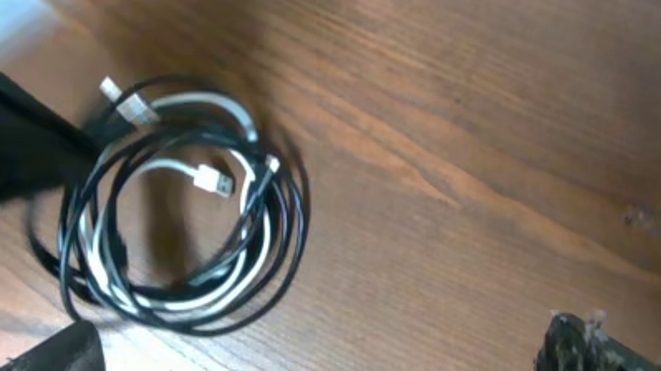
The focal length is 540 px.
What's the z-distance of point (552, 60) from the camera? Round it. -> It's about 38cm away.
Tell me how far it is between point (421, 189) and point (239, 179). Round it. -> Looks like 12cm.
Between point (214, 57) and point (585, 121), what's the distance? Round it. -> Best guess: 26cm.
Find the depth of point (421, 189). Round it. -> It's about 36cm away.
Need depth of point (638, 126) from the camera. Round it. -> Estimated at 37cm.
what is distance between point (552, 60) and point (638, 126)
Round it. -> Roughly 7cm.
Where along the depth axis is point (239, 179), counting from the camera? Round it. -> 37cm or so.
